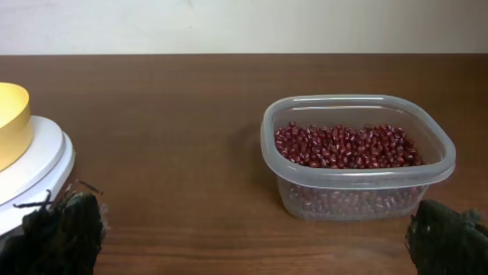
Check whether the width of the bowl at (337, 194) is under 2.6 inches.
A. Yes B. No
B
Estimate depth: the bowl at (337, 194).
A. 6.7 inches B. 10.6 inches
B
